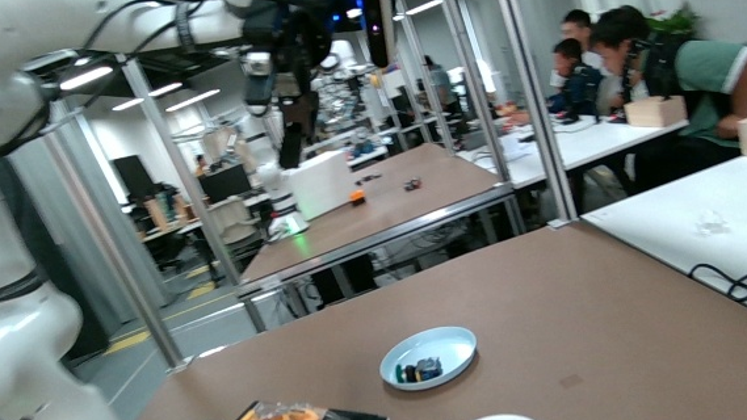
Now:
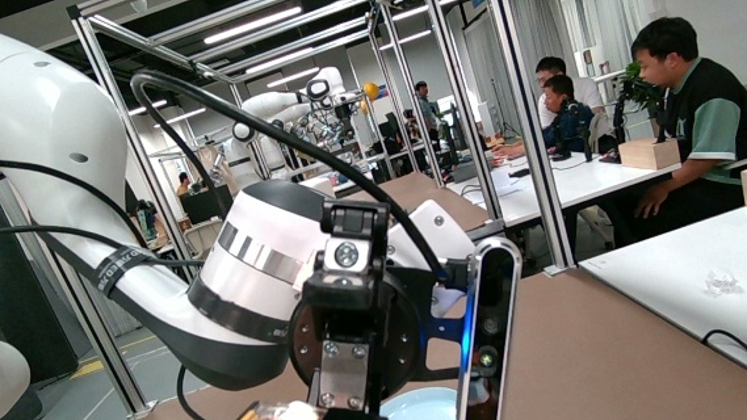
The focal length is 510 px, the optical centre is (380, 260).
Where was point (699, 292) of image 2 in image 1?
[689, 234]
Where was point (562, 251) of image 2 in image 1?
[565, 204]
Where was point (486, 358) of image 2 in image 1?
moved
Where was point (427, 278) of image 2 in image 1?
moved
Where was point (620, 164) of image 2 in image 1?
[627, 124]
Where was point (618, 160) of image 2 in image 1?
[626, 120]
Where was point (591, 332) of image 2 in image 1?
[588, 274]
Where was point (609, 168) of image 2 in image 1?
[617, 129]
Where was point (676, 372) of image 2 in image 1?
[662, 301]
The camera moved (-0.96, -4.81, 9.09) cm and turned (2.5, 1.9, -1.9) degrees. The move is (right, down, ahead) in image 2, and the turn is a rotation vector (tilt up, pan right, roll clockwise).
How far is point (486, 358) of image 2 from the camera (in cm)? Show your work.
Match in image 1: it moved, so can't triangulate
Depth by eye ≈ 24.5 cm
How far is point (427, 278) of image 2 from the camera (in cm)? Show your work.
Match in image 1: it moved, so can't triangulate
Depth by eye ≈ 28.1 cm
